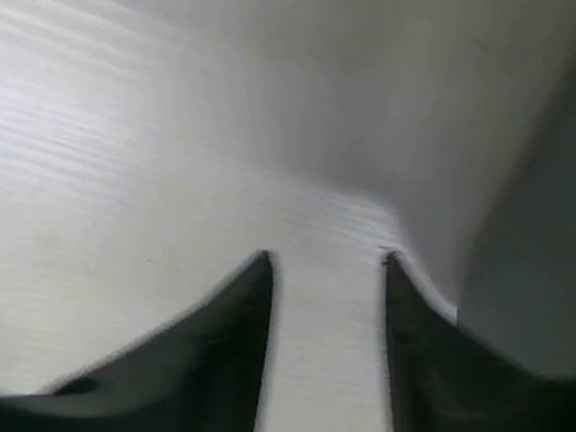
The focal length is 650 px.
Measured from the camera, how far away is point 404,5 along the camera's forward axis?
179mm

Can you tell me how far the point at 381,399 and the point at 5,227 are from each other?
0.155 m

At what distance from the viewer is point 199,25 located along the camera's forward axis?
0.585 feet

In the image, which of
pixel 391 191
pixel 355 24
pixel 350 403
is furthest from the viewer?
pixel 350 403

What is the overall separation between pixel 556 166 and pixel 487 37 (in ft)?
0.143

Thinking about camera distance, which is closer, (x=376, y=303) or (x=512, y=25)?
(x=512, y=25)

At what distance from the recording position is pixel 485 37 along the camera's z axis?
185 mm

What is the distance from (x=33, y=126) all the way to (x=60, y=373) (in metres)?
0.097

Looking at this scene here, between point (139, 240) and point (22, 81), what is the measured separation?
2.37 inches

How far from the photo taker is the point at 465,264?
0.753 feet

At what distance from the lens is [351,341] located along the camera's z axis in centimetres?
24.7

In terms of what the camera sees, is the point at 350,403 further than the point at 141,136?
Yes

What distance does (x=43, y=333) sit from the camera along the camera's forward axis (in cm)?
23.3

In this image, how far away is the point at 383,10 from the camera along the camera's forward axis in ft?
0.588

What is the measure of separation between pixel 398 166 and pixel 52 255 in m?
0.114

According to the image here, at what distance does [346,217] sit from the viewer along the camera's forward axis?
0.216m

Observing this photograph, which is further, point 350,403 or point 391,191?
point 350,403

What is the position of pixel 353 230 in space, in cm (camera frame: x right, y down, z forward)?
(2.2, 0.5, 22.0)

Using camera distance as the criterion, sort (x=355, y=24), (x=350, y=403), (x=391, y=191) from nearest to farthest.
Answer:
(x=355, y=24) → (x=391, y=191) → (x=350, y=403)

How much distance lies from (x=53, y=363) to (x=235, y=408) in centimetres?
16.3

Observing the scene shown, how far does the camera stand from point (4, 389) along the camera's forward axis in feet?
0.805

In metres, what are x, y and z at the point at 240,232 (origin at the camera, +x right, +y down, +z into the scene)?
(-0.015, 0.005, 0.217)

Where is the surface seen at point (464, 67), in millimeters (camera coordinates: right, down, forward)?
(53, -45, 190)
